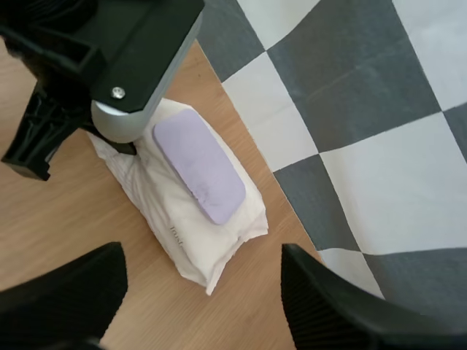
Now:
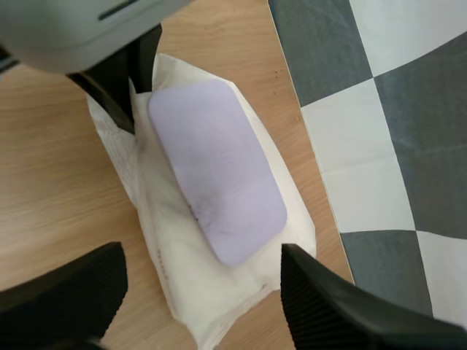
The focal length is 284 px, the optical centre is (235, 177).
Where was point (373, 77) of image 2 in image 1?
[265, 50]
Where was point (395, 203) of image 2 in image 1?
[302, 137]
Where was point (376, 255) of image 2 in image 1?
[300, 180]
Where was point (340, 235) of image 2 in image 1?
[273, 173]
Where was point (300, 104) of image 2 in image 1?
[220, 81]
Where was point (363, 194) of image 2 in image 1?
[281, 137]
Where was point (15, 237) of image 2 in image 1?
[32, 211]
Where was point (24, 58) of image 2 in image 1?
moved
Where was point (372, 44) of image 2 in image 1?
[259, 27]
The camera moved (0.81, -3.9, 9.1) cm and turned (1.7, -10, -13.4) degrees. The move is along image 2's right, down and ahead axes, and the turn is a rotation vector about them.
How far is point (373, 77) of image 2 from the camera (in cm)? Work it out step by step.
In image 1: (265, 50)
Lens distortion: small
Without the rotation = (265, 50) rotated by (-1.7, 10, 13.4) degrees = (345, 71)
Shift in x = 345 - 373 = -28 px
Pixels from centre = 345 - 235 = 110 px
Depth = (focal length * move right - pixels from centre * move ahead) / shift = (284 * 0.81 - 110 * 9.1) / (-28) = (230.04 - 1001) / (-28) = -770.96 / (-28) = 27.5 cm
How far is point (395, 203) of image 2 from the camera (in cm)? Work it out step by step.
In image 1: (302, 137)
Lens distortion: small
Without the rotation = (302, 137) rotated by (-1.7, 10, 13.4) degrees = (364, 167)
Shift in y = 167 - 203 = -36 px
Pixels from centre = 167 - 177 = -10 px
Depth = (focal length * move down - pixels from centre * move ahead) / shift = (284 * (-3.9) - (-10) * 9.1) / (-36) = (-1107.6 - (-91)) / (-36) = -1016.6 / (-36) = 28.2 cm
